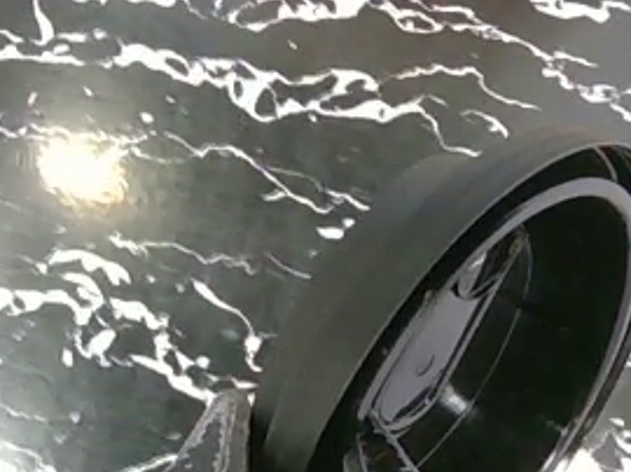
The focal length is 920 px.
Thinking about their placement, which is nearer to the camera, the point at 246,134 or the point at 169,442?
the point at 169,442

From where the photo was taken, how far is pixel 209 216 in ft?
1.46

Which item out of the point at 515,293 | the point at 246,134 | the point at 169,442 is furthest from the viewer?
the point at 246,134

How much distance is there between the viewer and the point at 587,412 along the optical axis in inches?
7.09

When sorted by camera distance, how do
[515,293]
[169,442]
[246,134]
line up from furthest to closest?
[246,134], [169,442], [515,293]

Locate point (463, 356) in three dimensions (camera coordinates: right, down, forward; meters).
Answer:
(0.029, 0.023, 0.177)

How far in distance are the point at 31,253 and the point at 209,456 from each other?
32.7cm

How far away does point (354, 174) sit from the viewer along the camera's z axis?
1.544 feet

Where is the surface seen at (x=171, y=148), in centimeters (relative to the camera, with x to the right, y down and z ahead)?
(-7.0, -4.2, 44.7)

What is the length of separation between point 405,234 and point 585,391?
0.08m

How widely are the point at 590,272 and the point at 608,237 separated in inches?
0.44

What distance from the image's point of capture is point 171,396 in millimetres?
422

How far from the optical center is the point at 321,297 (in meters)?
0.12

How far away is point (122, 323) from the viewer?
16.65 inches

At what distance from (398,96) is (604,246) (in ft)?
1.11

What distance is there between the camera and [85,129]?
17.23 inches

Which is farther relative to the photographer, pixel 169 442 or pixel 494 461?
pixel 169 442

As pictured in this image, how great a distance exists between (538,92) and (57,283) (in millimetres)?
278

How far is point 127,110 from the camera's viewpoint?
0.45m

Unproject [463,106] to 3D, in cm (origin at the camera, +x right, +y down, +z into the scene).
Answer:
(7.9, -6.9, 49.7)

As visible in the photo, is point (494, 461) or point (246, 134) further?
point (246, 134)

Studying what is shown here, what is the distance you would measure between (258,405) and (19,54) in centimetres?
35.8

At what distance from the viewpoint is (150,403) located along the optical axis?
41.9 centimetres
